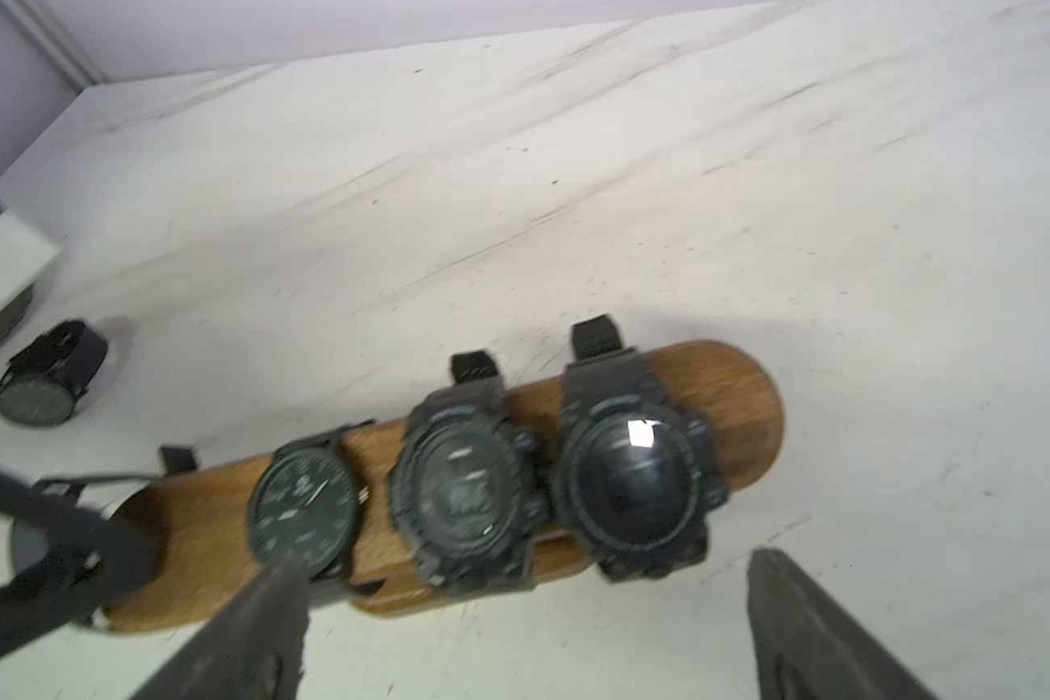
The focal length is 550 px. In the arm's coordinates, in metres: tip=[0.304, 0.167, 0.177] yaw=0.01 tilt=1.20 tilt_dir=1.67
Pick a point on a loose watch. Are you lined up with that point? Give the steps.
Loose watch: at (48, 378)
Spot straight below the gripper: (613, 697)
Offset right in the image ≈ -0.340 m
Offset up in the image ≈ 0.154 m
Image right, in the arm's axes = (cos(yaw), sin(yaw)) = (cos(0.01), sin(0.01)) = (1.000, 0.010)
Image up, in the arm's axes = (-sin(yaw), cos(yaw)) = (-0.010, 1.000)
Move = offset right × image right + offset up × image up = -0.340 × (1.000, 0.010) + 0.154 × (-0.010, 1.000) = (-0.342, 0.151) m
New position = tip + move = (0.304, 0.167) + (-0.342, 0.151) = (-0.038, 0.318) m
Distance to move = √((-0.342)² + 0.151²) = 0.374 m
Lined up (within 0.02 m)? 0.374 ≥ 0.02, so no
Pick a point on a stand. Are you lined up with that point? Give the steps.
Stand: at (205, 516)
Spot straight below the gripper: (613, 697)
Offset right in the image ≈ -0.139 m
Offset up in the image ≈ 0.043 m
Image right, in the arm's axes = (cos(yaw), sin(yaw)) = (cos(0.01), sin(0.01)) = (1.000, 0.010)
Image up, in the arm's axes = (-sin(yaw), cos(yaw)) = (-0.010, 1.000)
Move = offset right × image right + offset up × image up = -0.139 × (1.000, 0.010) + 0.043 × (-0.010, 1.000) = (-0.139, 0.042) m
New position = tip + move = (0.304, 0.167) + (-0.139, 0.042) = (0.165, 0.209) m
Distance to move = √((-0.139)² + 0.042²) = 0.145 m
Lined up (within 0.02 m)? 0.145 ≥ 0.02, so no
